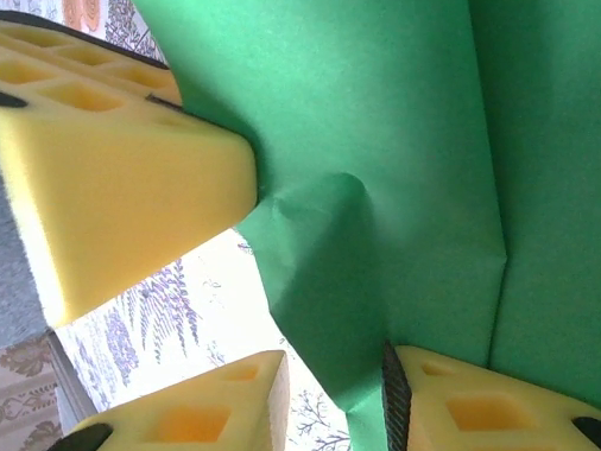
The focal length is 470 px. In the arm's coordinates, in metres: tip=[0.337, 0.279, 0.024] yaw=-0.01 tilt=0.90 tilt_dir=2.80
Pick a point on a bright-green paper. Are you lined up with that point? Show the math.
Bright-green paper: at (322, 32)
Spot straight below the gripper: (340, 369)
Gap right in the image ≈ 0.012 m (as if seen from straight overhead; perspective puts the point's pixel left of the landing spot)
Gap up in the image ≈ 0.062 m
Image right, in the arm's axes = (cos(yaw), sin(yaw)) = (cos(-0.01), sin(-0.01)) = (1.000, -0.010)
Image up, in the arm's axes = (-sin(yaw), cos(yaw)) = (0.010, 1.000)
Move = gap right × image right + gap up × image up = 0.012 × (1.000, -0.010) + 0.062 × (0.010, 1.000) = (0.013, 0.062) m
Goal = tip + move = (0.337, 0.279) + (0.013, 0.062) = (0.350, 0.341) m
Length of the move = √(0.013² + 0.062²) = 0.063 m
Lined up (within 0.02 m)? 0.063 ≥ 0.02, so no
